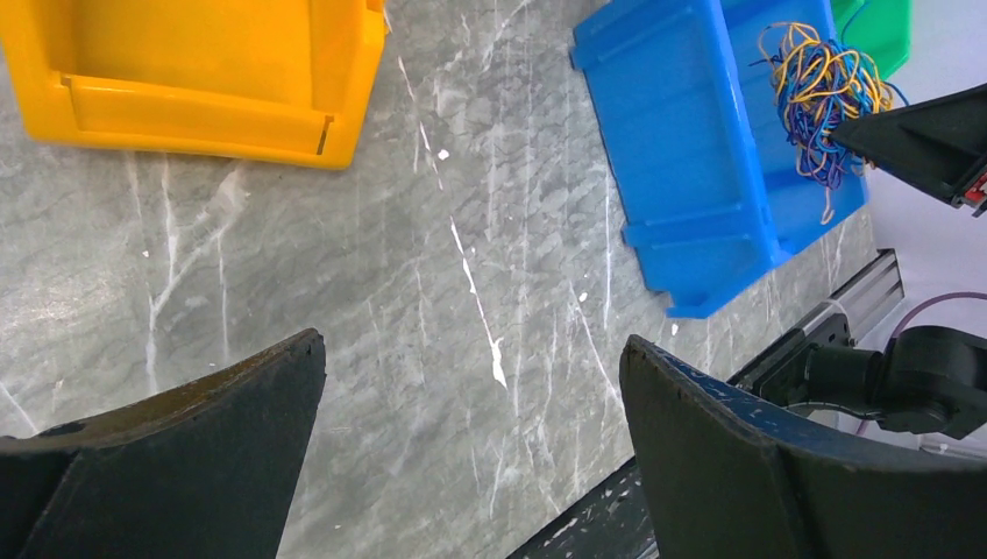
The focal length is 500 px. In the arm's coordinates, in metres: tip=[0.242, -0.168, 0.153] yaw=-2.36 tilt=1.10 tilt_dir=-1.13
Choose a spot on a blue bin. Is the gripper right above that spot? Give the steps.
Blue bin: pixel (721, 204)
Spot straight below the gripper: (333, 337)
Gap right in the picture ≈ 0.210 m
Gap up in the picture ≈ 0.086 m
Picture right, in the arm's axes = (cos(yaw), sin(yaw)) = (cos(-2.36), sin(-2.36)) = (-0.710, -0.704)
Picture up, in the arm's axes = (-sin(yaw), cos(yaw)) = (0.704, -0.710)
Move = gap right × picture right + gap up × picture up = 0.210 × (-0.710, -0.704) + 0.086 × (0.704, -0.710) = (-0.089, -0.209) m
New position = tip + move = (0.242, -0.168) + (-0.089, -0.209) = (0.153, -0.377) m
Length of the move = √((-0.089)² + (-0.209)²) = 0.227 m
Lined up (within 0.02 m)? 0.227 ≥ 0.02, so no
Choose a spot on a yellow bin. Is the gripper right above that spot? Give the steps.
Yellow bin: pixel (234, 78)
Spot straight below the gripper: (333, 337)
Gap right in the picture ≈ -0.057 m
Gap up in the picture ≈ 0.126 m
Picture right, in the arm's axes = (cos(yaw), sin(yaw)) = (cos(-2.36), sin(-2.36)) = (-0.710, -0.704)
Picture up, in the arm's axes = (-sin(yaw), cos(yaw)) = (0.704, -0.710)
Move = gap right × picture right + gap up × picture up = -0.057 × (-0.710, -0.704) + 0.126 × (0.704, -0.710) = (0.129, -0.049) m
New position = tip + move = (0.242, -0.168) + (0.129, -0.049) = (0.371, -0.217) m
Length of the move = √(0.129² + (-0.049)²) = 0.138 m
Lined up (within 0.02 m)? 0.138 ≥ 0.02, so no
